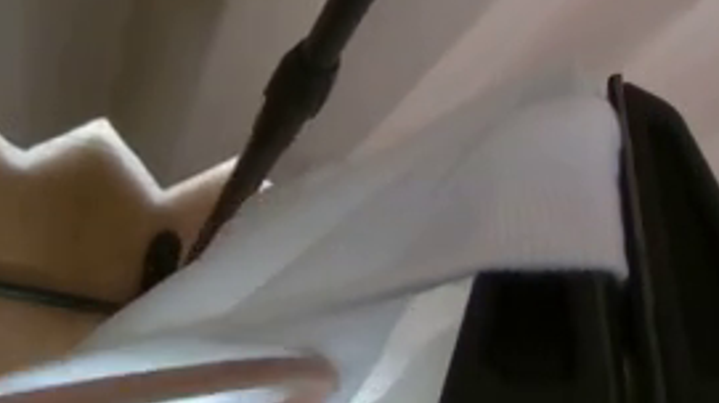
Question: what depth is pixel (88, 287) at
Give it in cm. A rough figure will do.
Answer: 129 centimeters

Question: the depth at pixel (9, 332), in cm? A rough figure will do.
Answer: 124 centimeters

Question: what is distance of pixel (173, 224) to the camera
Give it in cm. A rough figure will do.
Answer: 136 centimeters

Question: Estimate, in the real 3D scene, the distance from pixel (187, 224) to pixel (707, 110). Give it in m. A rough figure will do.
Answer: 0.78 meters

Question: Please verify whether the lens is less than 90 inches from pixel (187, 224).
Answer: yes

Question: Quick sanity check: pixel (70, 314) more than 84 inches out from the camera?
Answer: no

